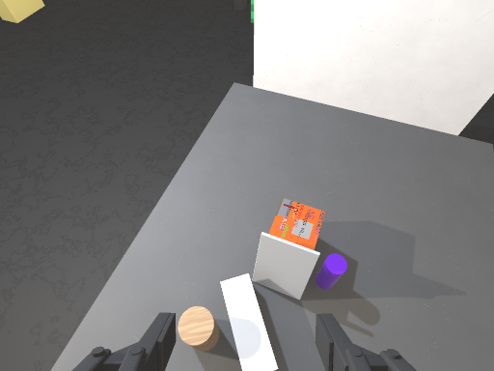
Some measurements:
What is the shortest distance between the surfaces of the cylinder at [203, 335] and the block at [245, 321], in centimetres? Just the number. 1.6
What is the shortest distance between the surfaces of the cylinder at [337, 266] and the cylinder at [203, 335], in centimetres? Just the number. 14.6
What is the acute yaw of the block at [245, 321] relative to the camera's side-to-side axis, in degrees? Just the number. 73
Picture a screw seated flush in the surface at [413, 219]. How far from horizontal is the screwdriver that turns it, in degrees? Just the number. 90
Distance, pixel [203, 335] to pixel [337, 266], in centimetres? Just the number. 17.4
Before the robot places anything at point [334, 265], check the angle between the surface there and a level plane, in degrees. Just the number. 1
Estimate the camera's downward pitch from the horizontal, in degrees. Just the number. 56
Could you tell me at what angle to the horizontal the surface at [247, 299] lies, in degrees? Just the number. 0
